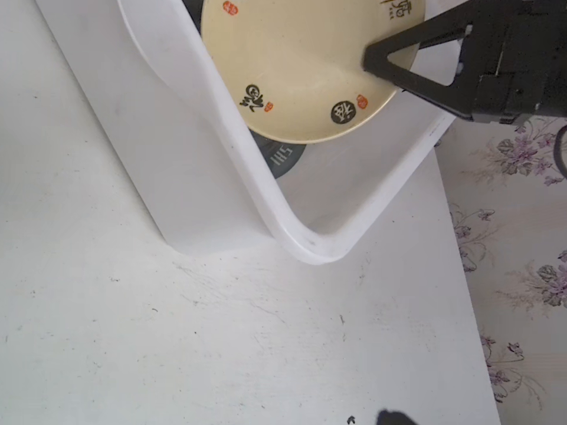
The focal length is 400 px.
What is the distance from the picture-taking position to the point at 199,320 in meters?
0.331

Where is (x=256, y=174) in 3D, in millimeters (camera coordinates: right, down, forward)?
(-16, -18, 206)

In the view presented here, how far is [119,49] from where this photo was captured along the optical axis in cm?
23.4

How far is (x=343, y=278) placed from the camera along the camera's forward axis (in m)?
0.500

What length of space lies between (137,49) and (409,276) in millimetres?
498

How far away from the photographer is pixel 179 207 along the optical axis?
0.273 meters

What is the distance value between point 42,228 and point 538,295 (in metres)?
0.781

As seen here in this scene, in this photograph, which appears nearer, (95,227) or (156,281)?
(95,227)

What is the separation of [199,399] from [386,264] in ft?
1.111

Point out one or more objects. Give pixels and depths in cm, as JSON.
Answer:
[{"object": "cream plate", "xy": [306, 16], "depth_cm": 30.6}]

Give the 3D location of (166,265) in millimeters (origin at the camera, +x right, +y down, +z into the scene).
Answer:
(-99, 42, 318)

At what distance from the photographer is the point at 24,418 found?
215 mm

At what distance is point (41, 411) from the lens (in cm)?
22.2

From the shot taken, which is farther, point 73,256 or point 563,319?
point 563,319

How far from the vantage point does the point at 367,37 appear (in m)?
0.312

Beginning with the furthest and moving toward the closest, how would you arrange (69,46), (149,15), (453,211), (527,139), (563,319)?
(453,211) → (527,139) → (563,319) → (69,46) → (149,15)

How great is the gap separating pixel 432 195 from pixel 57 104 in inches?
24.65

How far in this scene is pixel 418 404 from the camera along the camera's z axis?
1.788 ft
